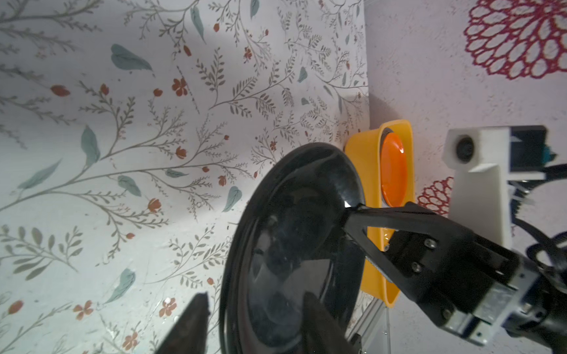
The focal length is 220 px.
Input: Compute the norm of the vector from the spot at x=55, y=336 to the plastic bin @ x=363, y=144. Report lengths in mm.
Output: Approximately 465mm
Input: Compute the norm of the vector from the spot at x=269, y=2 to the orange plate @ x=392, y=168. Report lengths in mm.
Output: Approximately 427mm
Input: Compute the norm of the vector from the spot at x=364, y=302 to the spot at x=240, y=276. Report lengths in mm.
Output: Approximately 577mm
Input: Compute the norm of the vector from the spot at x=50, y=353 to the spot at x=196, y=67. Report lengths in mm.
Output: Approximately 253mm
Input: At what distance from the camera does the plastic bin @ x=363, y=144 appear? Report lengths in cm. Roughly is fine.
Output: Approximately 44cm
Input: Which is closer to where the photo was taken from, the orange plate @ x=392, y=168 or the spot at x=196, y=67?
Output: The spot at x=196, y=67
